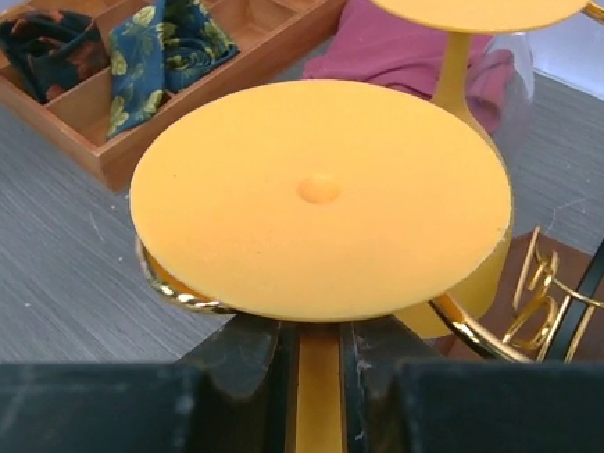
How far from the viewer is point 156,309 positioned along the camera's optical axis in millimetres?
408

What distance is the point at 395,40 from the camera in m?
0.543

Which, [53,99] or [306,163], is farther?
[53,99]

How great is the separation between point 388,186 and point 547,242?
0.342 meters

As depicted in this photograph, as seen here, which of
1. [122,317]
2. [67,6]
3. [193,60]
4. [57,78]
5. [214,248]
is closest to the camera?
[214,248]

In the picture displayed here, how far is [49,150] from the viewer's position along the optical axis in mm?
514

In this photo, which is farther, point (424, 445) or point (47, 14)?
point (47, 14)

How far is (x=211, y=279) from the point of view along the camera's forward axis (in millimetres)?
93

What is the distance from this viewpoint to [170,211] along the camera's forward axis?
102 millimetres

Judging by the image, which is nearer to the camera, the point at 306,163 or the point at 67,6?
the point at 306,163

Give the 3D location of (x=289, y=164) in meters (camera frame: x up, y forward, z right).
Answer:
(0.013, 0.113, -0.002)

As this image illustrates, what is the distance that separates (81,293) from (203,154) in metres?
0.344

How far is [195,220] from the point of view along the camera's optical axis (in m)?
0.102

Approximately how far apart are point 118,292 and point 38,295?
6.1cm

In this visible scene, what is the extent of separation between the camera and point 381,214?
103 millimetres

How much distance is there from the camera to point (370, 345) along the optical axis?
0.088 meters

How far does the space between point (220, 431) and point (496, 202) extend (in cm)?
7.5

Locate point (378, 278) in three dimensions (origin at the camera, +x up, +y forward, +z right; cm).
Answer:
(-0.9, 9.4, 1.3)

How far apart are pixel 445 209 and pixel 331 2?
1.706ft

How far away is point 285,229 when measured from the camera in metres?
0.101

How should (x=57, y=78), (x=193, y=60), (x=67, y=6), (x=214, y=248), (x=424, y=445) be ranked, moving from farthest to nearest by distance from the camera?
(x=67, y=6) > (x=193, y=60) > (x=57, y=78) > (x=214, y=248) > (x=424, y=445)

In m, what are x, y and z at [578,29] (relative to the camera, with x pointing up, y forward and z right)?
(0.194, 0.518, 0.274)
